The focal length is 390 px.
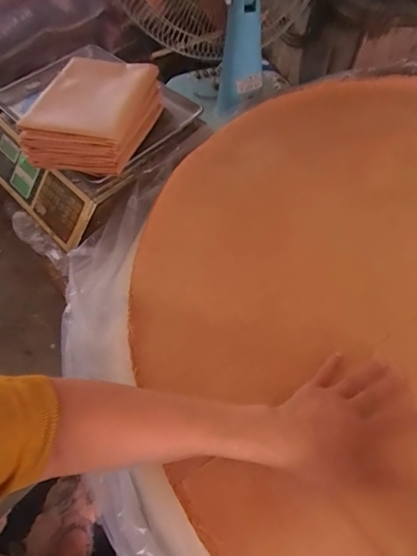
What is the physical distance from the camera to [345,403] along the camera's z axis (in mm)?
379

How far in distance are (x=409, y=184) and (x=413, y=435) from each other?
37.9 centimetres

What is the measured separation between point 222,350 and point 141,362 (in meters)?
0.091

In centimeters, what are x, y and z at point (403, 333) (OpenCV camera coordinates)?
(24.3, 6.9, 48.3)

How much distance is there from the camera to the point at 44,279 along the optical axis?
1115 mm

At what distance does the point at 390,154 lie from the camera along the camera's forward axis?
0.605 metres

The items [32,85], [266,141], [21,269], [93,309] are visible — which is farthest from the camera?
[21,269]

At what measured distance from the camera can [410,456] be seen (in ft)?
1.157

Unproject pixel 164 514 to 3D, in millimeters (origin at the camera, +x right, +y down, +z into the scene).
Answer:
(-46, 244, 398)

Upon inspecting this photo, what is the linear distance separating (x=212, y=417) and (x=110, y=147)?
0.378 m

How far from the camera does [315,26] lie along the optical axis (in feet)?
2.518

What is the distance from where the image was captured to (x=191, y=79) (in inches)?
33.15

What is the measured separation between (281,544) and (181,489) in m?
0.100

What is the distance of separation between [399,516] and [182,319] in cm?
27.4

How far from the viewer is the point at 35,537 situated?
0.443 meters

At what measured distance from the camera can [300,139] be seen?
0.603 m

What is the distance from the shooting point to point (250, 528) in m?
0.348

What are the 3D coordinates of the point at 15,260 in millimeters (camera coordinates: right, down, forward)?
(-608, -55, 1217)

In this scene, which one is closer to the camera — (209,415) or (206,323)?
(209,415)

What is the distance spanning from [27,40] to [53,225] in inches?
43.28

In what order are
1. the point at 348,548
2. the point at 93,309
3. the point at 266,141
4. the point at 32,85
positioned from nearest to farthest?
the point at 348,548 < the point at 93,309 < the point at 266,141 < the point at 32,85

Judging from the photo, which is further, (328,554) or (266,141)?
(266,141)

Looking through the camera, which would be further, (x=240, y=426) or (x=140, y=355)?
(x=140, y=355)
